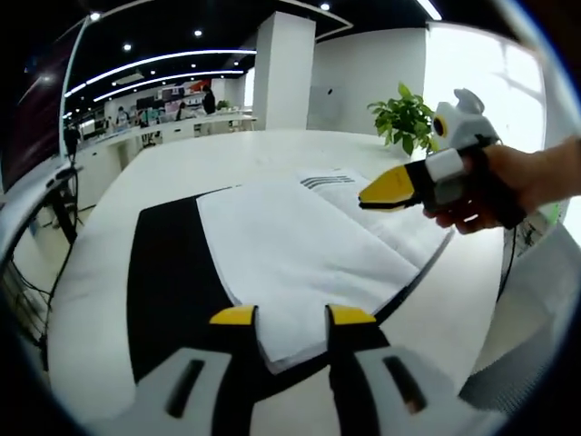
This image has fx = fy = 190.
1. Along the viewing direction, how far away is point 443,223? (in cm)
15.4 cm
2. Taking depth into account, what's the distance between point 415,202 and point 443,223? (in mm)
45 mm
